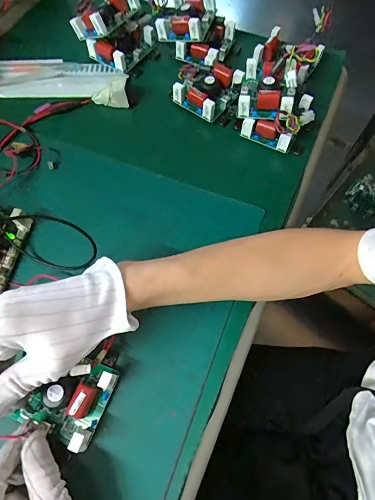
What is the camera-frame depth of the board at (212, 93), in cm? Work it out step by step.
Edges: (177, 73), (238, 98)
Actual span across the line of sight ≈ 9.3 cm
Span in pixels = √((238 − 177)² + (98 − 73)²) = 66 px
Focal length ≈ 320 px
Depth = focal length × actual span ÷ span in pixels = 320 × 9.3 ÷ 66 = 45.1 cm
